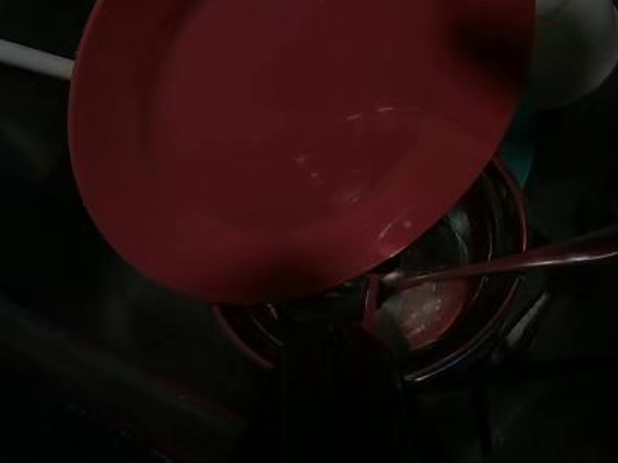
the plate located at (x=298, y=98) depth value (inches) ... 10
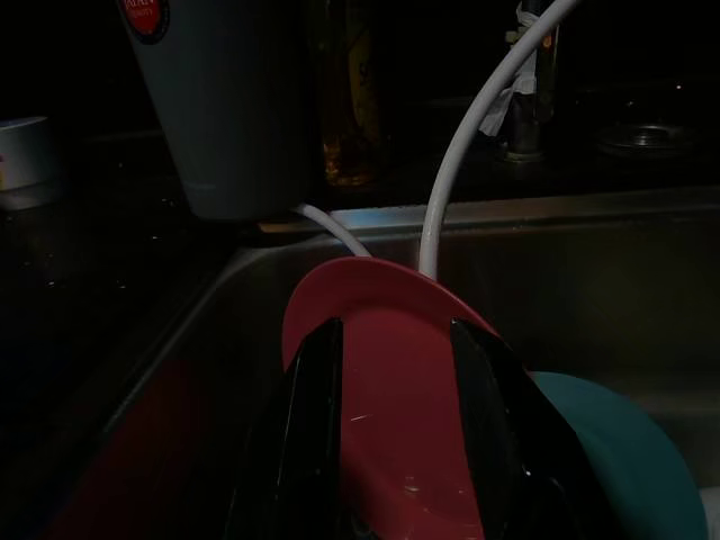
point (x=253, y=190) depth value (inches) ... 14
